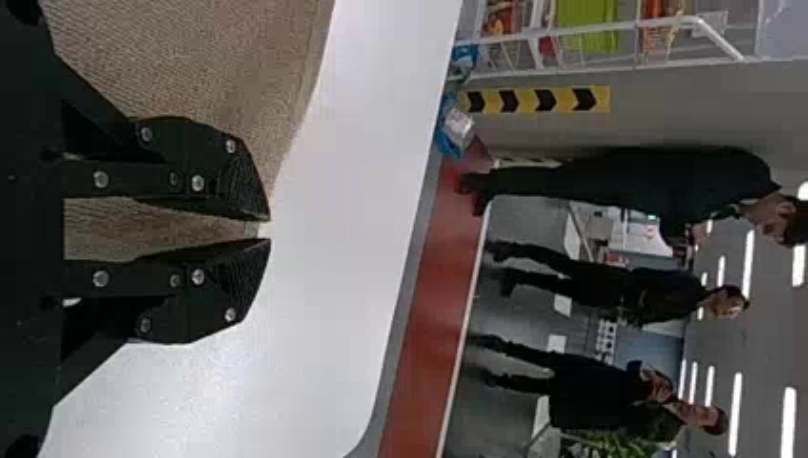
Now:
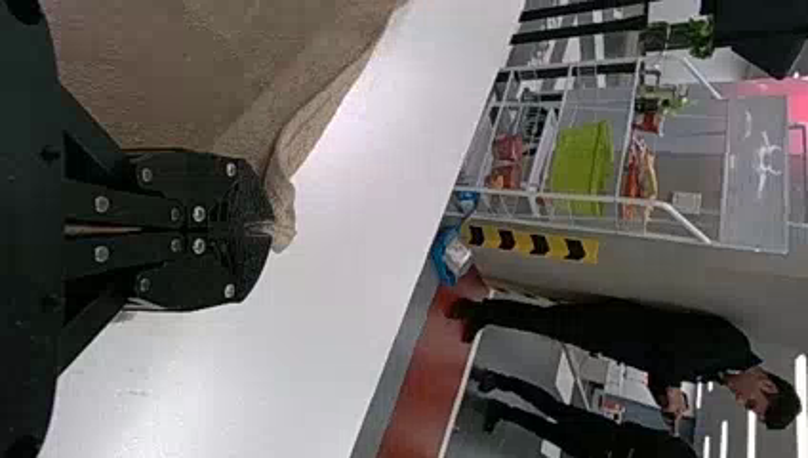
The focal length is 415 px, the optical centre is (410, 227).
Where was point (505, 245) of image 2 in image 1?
[508, 107]
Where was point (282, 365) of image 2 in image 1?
[290, 206]
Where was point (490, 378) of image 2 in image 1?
[504, 248]
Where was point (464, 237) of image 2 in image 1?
[462, 105]
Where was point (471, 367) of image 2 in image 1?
[484, 241]
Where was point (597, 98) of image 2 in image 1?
out of view
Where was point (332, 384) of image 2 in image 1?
[360, 232]
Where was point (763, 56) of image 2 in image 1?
out of view
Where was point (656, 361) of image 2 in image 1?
[672, 204]
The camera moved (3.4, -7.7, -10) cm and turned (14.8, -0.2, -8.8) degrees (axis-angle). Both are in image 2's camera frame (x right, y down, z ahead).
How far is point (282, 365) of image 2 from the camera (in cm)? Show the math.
Match in image 1: (290, 206)
Lens distortion: small
Without the rotation = (290, 206) rotated by (-14.8, 0.2, 8.8) degrees = (286, 295)
Shift in y = 295 − 365 = -70 px
Pixels from centre = 295 − 227 = 68 px
Depth = (focal length × move down − pixels from centre × move ahead) / shift = (415 × (-7.7) − 68 × (-10)) / (-70) = (-3195.5 − (-680)) / (-70) = -2515.5 / (-70) = 35.9 cm
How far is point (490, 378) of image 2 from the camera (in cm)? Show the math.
Match in image 1: (504, 248)
Lens distortion: small
Without the rotation = (504, 248) rotated by (-14.8, 0.2, 8.8) degrees = (497, 374)
Shift in x = 497 − 490 = 7 px, too small to triangulate
Depth ≈ 331.8 cm
